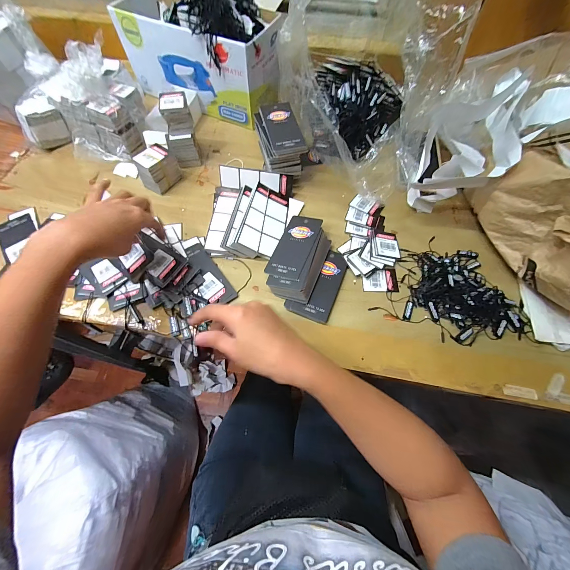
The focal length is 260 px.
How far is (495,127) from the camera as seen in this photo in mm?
334

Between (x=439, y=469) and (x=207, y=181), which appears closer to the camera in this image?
(x=439, y=469)

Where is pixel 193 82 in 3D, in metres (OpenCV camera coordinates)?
(-0.170, -0.375, 0.490)

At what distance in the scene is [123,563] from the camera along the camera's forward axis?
61.5 cm

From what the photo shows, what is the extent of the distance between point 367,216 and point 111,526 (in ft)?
2.691

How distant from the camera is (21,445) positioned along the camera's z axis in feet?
2.048

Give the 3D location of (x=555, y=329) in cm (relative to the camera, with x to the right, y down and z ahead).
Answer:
(34.4, 5.6, 33.6)

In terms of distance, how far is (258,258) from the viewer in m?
0.387

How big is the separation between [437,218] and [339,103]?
258 mm

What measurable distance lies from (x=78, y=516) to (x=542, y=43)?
1.056 m

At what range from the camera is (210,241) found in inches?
15.05

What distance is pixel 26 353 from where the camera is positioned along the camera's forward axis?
22.0cm

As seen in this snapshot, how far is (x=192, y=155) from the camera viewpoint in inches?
17.91

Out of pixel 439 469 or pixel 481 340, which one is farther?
pixel 481 340

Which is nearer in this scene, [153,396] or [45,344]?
[45,344]

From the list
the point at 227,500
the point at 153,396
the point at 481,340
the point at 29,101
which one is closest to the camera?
the point at 481,340

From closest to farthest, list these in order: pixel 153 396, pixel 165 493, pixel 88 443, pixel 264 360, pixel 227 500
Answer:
pixel 264 360, pixel 227 500, pixel 88 443, pixel 165 493, pixel 153 396

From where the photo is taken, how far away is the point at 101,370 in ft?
3.754

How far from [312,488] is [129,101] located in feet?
2.246

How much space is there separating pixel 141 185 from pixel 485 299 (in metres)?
0.548

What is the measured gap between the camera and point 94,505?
553 mm

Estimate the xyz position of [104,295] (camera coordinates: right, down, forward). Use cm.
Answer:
(-23.9, 1.4, 35.0)

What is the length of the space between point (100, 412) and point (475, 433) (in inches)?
43.28
